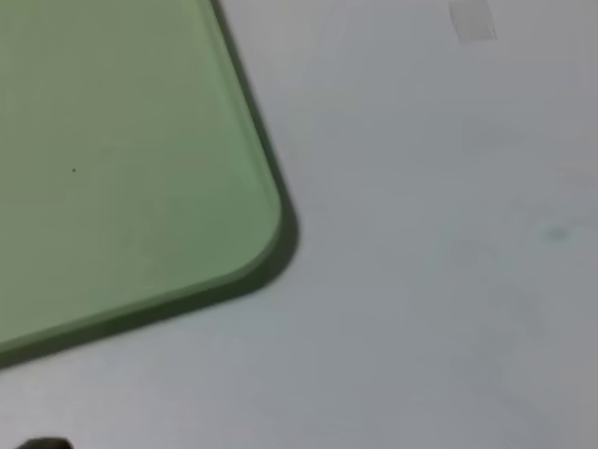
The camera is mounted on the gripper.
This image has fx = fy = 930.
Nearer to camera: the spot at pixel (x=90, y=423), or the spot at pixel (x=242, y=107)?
The spot at pixel (x=90, y=423).

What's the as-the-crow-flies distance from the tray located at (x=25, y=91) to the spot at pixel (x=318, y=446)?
Approx. 22.9 cm.

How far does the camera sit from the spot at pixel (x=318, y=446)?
Approx. 35.5 cm.

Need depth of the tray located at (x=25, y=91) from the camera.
Approx. 46.4 cm.

